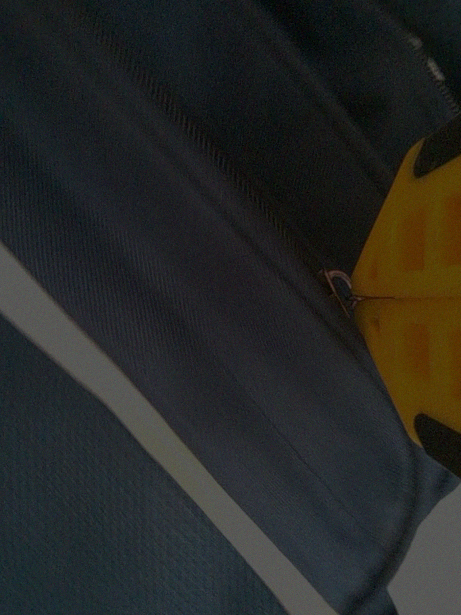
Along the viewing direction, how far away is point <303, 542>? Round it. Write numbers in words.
Four inches
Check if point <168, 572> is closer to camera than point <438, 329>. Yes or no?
No
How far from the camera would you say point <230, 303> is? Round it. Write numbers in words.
Four inches
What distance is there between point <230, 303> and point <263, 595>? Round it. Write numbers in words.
Three inches
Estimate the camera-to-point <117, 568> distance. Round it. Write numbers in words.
Four inches
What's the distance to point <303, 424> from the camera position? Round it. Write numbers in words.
Four inches
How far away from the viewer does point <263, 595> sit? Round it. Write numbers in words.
Four inches
